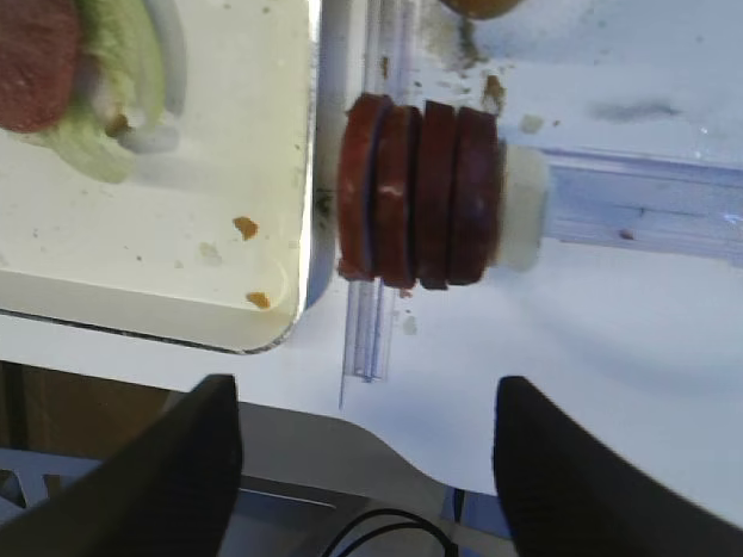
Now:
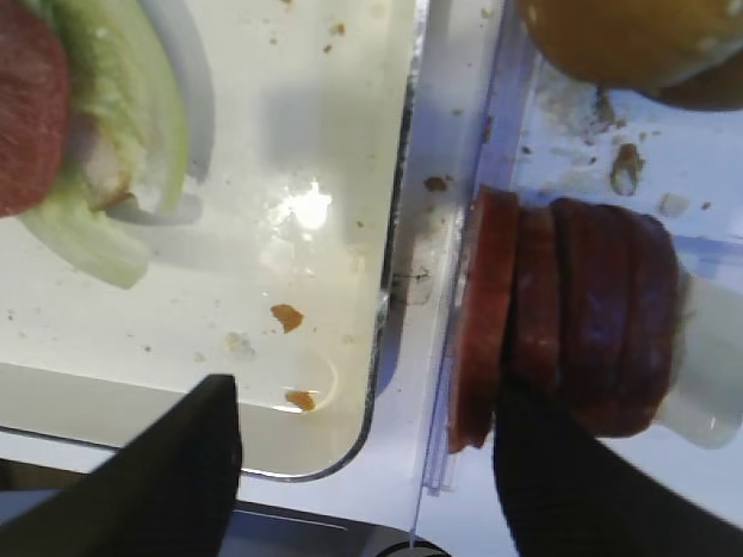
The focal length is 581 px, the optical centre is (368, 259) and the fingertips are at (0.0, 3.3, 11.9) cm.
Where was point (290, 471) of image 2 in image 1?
[244, 345]
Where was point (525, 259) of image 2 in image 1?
[383, 130]
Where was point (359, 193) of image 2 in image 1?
[294, 121]
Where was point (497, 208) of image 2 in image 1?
[367, 101]
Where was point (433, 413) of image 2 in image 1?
[359, 311]
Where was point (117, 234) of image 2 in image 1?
[112, 146]
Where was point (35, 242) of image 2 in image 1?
[54, 159]
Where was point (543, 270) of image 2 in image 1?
[394, 136]
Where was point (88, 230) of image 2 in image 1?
[92, 144]
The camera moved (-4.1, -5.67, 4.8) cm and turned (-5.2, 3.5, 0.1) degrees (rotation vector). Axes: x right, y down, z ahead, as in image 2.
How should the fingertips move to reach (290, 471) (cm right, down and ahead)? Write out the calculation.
Same point in image 1: (244, 345)
Lens distortion: small
Without the rotation = (244, 345) rotated by (5.2, -3.5, -0.1) degrees = (208, 293)
Disparity in y = 293 − 471 = -178 px
Pixels from centre = 293 − 259 = 34 px
Depth = (focal length × move down − pixels from centre × move ahead) / disparity = (581 × (-5.67) − 34 × 4.8) / (-178) = (-3294.27 − 163.2) / (-178) = -3457.47 / (-178) = 19.4 cm
Right of the camera = (x − centre x) × depth / focal length = (290 − 368) × 19.4 / 581 = -2.6 cm
Down from the camera = (y − centre y) × depth / focal length = (471 − 259) × 19.4 / 581 = 7.1 cm
From the fingertips = (right, down, depth) − fingertips = (-2.6, 7.1, 19.4) − (0.0, 3.3, 11.9) = (-2.6, 3.8, 7.5) cm
Would the fingertips close on that exact spot? no
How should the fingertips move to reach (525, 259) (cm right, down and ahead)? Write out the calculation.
Same point in image 1: (383, 130)
Lens distortion: small
Without the rotation = (383, 130) rotated by (5.2, -3.5, -0.1) degrees = (347, 73)
Disparity in y = 73 − 259 = -186 px
Pixels from centre = 73 − 259 = -186 px
Depth = (focal length × move down − pixels from centre × move ahead) / disparity = (581 × (-5.67) − (-186) × 4.8) / (-186) = (-3294.27 − (-892.8)) / (-186) = -2401.47 / (-186) = 12.9 cm
Right of the camera = (x − centre x) × depth / focal length = (525 − 368) × 12.9 / 581 = 3.5 cm
Down from the camera = (y − centre y) × depth / focal length = (259 − 259) × 12.9 / 581 = 0.0 cm
From the fingertips = (right, down, depth) − fingertips = (3.5, 0.0, 12.9) − (0.0, 3.3, 11.9) = (3.5, -3.3, 1.0) cm
Would the fingertips close on that exact spot? no
